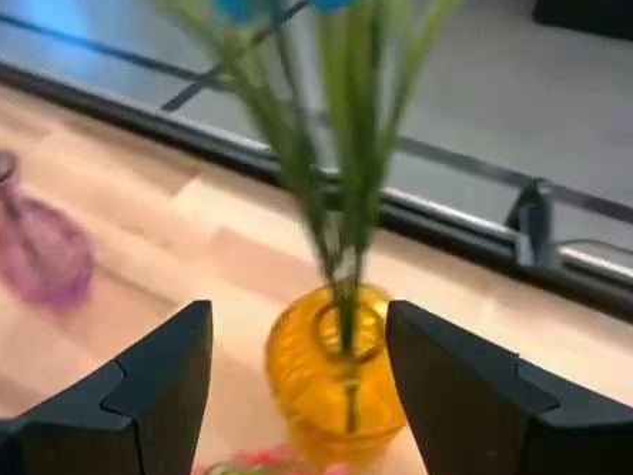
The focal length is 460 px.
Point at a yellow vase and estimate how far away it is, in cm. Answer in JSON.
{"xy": [312, 371], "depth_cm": 18.6}
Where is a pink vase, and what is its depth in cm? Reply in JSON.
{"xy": [39, 250], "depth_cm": 28.2}
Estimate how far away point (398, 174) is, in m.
1.600
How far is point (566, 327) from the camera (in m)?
0.281
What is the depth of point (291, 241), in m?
0.342
